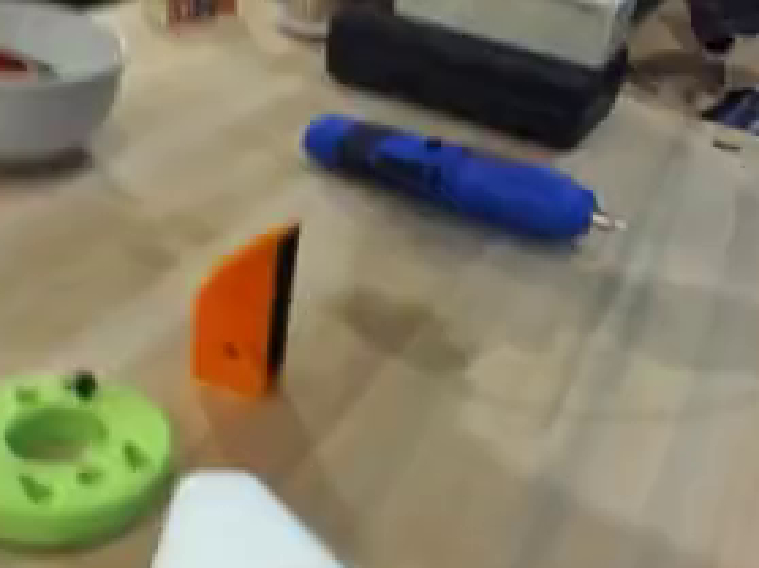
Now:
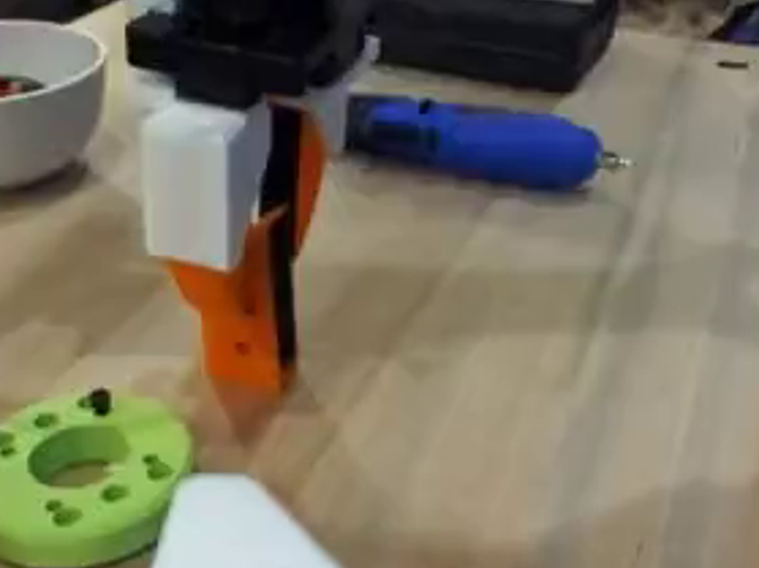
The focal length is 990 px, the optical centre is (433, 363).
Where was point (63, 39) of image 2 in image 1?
[83, 29]
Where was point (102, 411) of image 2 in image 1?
[85, 394]
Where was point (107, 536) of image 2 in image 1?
[79, 518]
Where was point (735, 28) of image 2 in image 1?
[726, 111]
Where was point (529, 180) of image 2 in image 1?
[524, 228]
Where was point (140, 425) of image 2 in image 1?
[121, 412]
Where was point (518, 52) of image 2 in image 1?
[524, 104]
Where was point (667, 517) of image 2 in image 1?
out of view
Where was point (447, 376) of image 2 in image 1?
[426, 406]
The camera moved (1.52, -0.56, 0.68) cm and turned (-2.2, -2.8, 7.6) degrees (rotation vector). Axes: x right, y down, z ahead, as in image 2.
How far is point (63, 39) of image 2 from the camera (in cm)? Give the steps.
Match in image 1: (83, 29)
Lens distortion: small
With the camera's turn undone = (83, 29) rotated by (2.2, 2.8, -7.6) degrees = (89, 38)
Disparity in x = 89 - 63 = 26 px
Pixels from centre = 89 - 433 = -344 px
Depth = (focal length · move right - pixels from centre · move ahead) / disparity = (990 · 1.52 - (-344) · 0.68) / 26 = (1504.8 - (-233.92)) / 26 = 1738.72 / 26 = 66.9 cm
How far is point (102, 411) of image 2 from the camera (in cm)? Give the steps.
Match in image 1: (85, 394)
Lens distortion: small
With the camera's turn undone = (85, 394) rotated by (2.2, 2.8, -7.6) degrees = (143, 398)
Disparity in x = 143 - 102 = 41 px
Pixels from centre = 143 - 433 = -290 px
Depth = (focal length · move right - pixels from centre · move ahead) / disparity = (990 · 1.52 - (-290) · 0.68) / 41 = (1504.8 - (-197.2)) / 41 = 1702 / 41 = 41.5 cm
